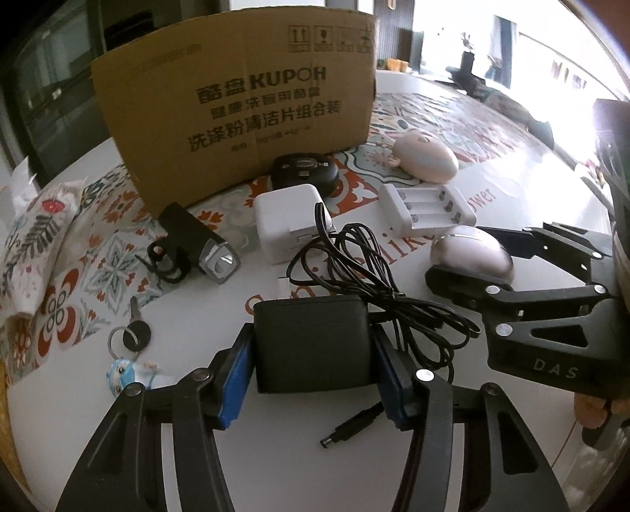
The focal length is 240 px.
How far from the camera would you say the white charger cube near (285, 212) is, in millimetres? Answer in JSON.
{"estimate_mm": 142}
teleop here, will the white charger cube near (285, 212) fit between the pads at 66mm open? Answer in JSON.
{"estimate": true}
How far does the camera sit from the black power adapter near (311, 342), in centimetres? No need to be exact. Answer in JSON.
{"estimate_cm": 10}
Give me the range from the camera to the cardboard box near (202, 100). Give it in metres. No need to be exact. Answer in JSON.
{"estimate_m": 0.12}
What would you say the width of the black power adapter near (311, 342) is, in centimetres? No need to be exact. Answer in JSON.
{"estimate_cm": 5}
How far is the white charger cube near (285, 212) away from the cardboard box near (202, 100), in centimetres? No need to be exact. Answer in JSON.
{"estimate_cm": 10}
